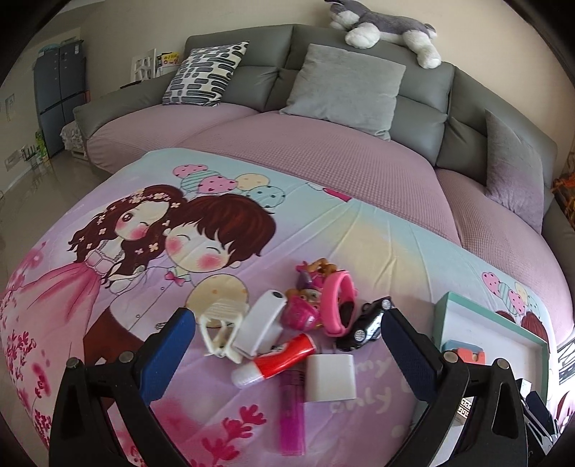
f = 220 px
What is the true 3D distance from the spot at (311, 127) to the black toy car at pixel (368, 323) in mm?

About 599 millimeters, straight-line.

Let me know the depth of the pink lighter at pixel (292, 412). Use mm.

Close to 143 millimeters.

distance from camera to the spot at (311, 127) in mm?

597 millimeters or so.

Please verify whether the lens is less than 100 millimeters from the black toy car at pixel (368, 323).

no

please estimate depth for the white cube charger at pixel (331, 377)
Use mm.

Close to 154 millimeters.

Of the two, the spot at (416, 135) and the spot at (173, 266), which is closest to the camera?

It's the spot at (173, 266).

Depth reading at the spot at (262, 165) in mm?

It's about 425 millimeters away.

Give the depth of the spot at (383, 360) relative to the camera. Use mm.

It's 184 millimeters away.

